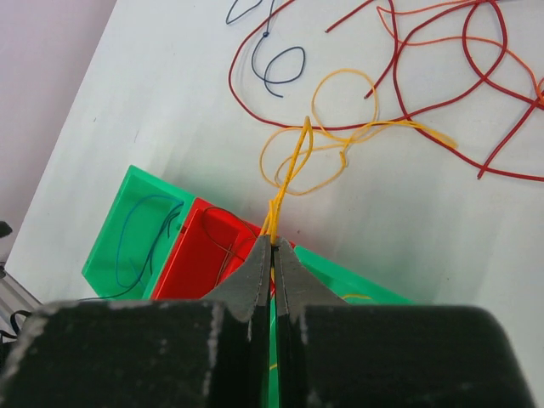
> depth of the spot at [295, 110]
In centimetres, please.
about 39.2 cm
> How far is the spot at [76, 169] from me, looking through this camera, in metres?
about 0.597 m
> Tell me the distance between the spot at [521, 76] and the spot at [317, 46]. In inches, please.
about 8.5 in
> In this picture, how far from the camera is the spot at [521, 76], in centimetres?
about 28.4 cm
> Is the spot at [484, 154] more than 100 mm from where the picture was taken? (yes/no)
yes
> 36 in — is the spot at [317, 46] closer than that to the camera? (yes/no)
yes
